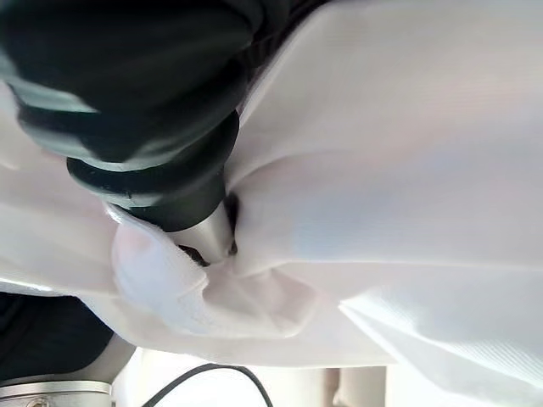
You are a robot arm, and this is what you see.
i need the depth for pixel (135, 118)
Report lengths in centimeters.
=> 6.1
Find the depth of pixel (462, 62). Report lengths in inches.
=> 3.5
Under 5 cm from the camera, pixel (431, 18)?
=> No
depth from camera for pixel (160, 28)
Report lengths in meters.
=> 0.046
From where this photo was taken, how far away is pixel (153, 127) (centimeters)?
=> 6.4
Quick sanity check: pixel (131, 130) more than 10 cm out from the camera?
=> No
